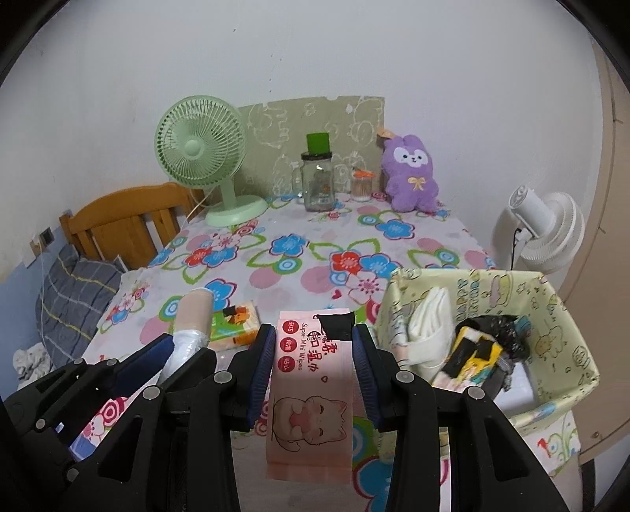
Query: Can you tell how far the small cup located at (362,189) is from the camera?
A. 19 cm
B. 59 cm
C. 33 cm
Result: B
Query: Need the farther of the green desk fan located at (205,158) and the white folded cloth located at (430,319) from the camera.
A. the white folded cloth
B. the green desk fan
Result: B
Query: What is the depth value of the wooden headboard located at (118,225)?
A. 36 cm
B. 18 cm
C. 73 cm
Result: C
Query: How far are the wooden headboard located at (118,225) and the green desk fan located at (205,158) from each other?
A. 43 cm
B. 29 cm
C. 65 cm
Result: C
Query: Estimate depth: the flowered tablecloth located at (315,252).
A. 22 cm
B. 11 cm
C. 42 cm
D. 80 cm
Result: C
